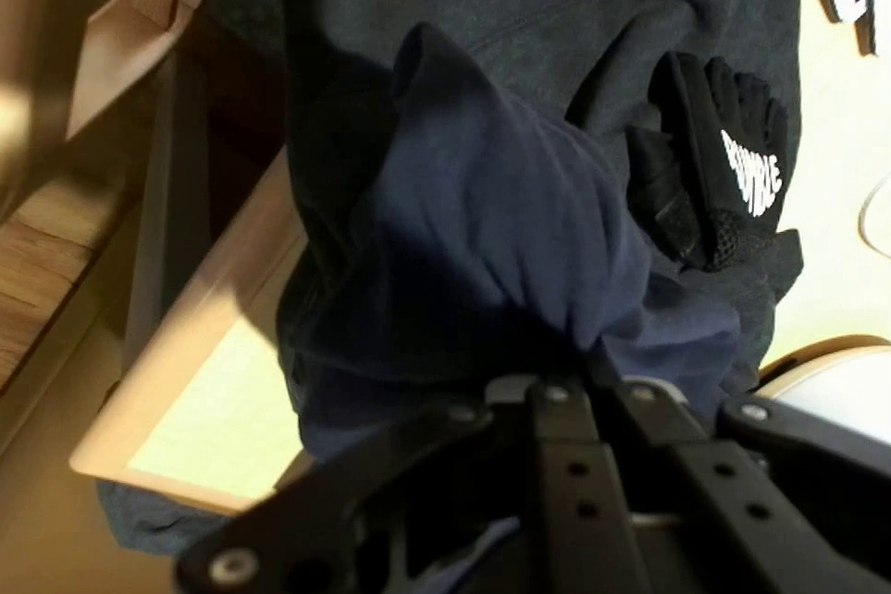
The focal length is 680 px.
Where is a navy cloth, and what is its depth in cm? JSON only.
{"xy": [500, 284], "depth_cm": 15.2}
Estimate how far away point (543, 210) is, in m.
0.15
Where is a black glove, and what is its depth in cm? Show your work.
Pixel: (710, 182)
Opposite edges: (708, 63), (708, 270)
Size in pixels = 270 - 63 = 207 px
True size: about 11.7 cm
Depth = focal length * true size / size in pixels = 680 * 11.7 / 207 = 38.4 cm
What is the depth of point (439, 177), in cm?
15.3
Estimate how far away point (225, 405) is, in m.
0.42
